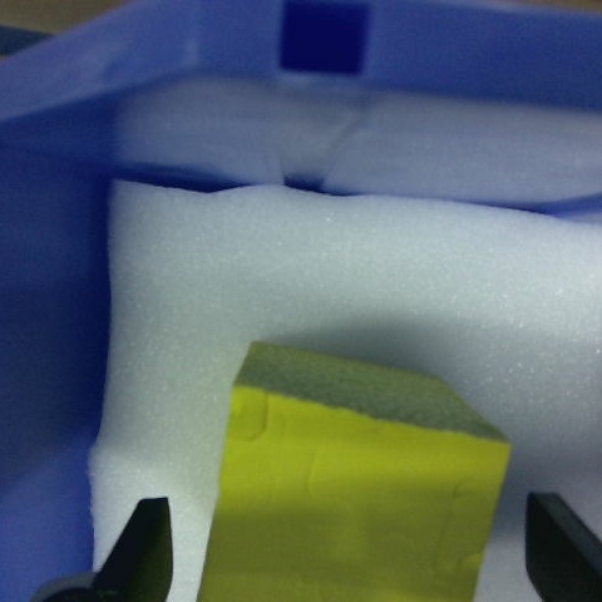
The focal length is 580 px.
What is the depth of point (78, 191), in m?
0.163
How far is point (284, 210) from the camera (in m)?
0.177
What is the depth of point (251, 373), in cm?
13.4
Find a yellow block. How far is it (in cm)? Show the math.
Position in the image: (344, 504)
Edge pixels: (222, 471), (492, 515)
Size in pixels = sqrt((492 - 222)^2 + (515 - 471)^2) = 274 px
Physical size ≈ 5.7 cm
Depth = focal length * physical size / size in pixels = 580 * 5.7 / 274 = 12.1 cm
